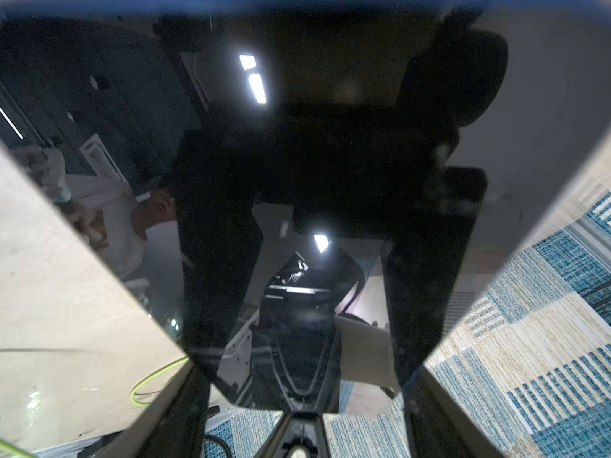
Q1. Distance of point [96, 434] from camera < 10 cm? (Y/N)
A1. N

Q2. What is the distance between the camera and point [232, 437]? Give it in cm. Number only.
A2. 64.0

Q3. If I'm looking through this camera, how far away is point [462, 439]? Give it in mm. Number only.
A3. 61

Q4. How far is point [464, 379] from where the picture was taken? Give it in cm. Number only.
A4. 47.4

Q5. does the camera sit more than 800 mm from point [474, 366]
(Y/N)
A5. N

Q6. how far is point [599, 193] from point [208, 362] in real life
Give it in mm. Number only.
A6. 564

